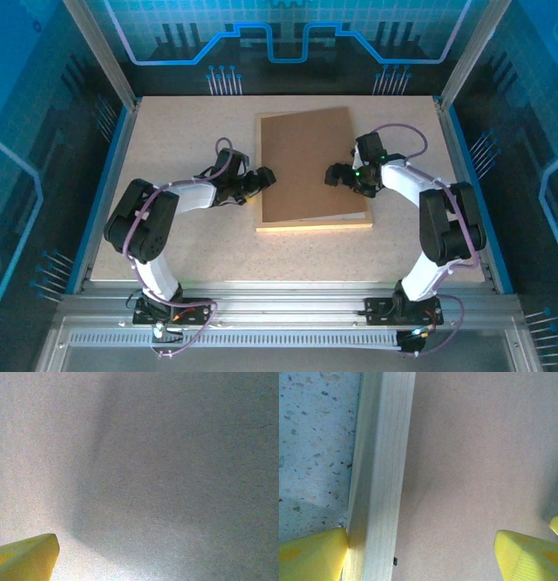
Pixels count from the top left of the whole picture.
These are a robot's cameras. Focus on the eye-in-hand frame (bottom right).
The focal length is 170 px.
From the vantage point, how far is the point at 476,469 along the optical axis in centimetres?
15.2

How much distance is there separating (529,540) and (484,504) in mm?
91

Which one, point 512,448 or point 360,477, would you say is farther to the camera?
point 512,448

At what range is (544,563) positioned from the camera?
0.194 ft

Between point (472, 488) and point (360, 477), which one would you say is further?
point (472, 488)

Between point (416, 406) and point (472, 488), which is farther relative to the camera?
point (472, 488)

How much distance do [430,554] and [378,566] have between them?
6.9 cm

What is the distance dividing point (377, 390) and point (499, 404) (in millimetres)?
128

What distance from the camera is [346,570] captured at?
94 mm

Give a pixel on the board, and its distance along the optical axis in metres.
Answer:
(474, 459), 0.149 metres

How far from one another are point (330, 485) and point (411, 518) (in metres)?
0.058

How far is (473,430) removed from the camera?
142 mm

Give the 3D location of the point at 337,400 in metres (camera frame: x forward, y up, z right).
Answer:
(0.085, 0.038, -0.041)

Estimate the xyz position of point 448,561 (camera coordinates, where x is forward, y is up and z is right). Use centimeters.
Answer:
(15.1, -7.6, 2.7)

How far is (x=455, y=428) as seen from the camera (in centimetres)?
13.1

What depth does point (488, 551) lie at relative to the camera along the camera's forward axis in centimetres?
18.5

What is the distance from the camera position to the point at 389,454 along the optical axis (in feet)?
0.238

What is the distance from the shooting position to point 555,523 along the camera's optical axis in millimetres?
196
